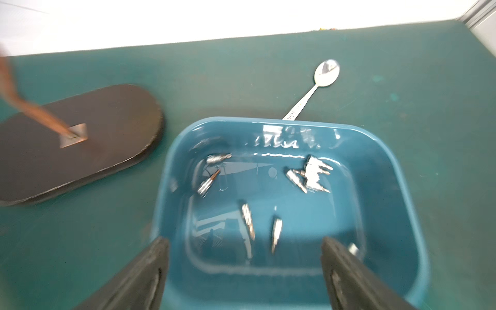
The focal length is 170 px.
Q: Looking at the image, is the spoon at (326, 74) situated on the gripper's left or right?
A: To center on the spoon at (326, 74), the arm must translate right.
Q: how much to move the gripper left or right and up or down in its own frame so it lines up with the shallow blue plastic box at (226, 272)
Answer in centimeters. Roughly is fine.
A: In the gripper's own frame, pointing the fingers straight at the shallow blue plastic box at (226, 272) calls for a shift of 2 cm left and 11 cm down.
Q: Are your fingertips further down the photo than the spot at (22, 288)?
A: Nope.
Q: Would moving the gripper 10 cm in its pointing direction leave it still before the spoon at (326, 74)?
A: Yep
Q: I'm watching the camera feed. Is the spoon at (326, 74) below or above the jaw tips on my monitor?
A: The spoon at (326, 74) appears above the jaw tips in the frame.
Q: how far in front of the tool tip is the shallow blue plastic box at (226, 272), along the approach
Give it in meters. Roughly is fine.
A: The axial distance from the jaws to the shallow blue plastic box at (226, 272) is 0.05 m.
